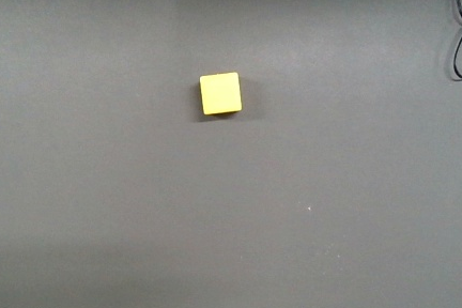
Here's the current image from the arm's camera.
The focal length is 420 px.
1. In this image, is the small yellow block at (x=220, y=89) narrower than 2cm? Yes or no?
No.
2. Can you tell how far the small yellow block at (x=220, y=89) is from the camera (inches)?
21.5in.
